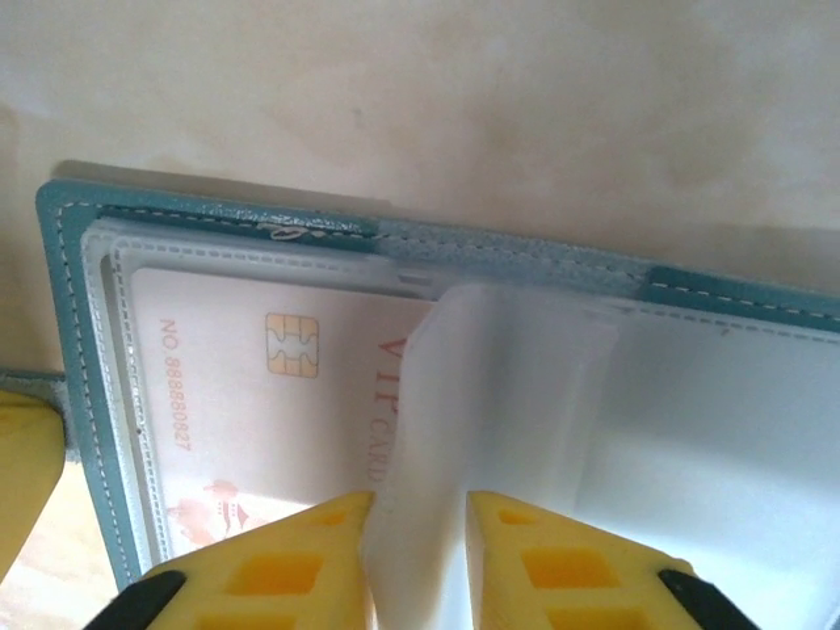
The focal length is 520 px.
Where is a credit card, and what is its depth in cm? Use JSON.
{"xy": [267, 412], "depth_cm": 9.1}
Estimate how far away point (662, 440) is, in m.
0.090
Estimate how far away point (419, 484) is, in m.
0.090
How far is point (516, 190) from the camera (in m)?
0.080
